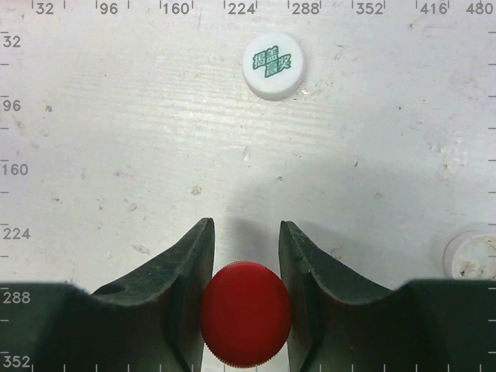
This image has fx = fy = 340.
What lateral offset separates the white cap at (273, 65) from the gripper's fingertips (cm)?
right by 1.2 cm
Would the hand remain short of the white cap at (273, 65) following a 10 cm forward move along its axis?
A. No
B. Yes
A. No
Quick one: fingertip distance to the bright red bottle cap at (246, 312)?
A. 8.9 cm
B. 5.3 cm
B. 5.3 cm
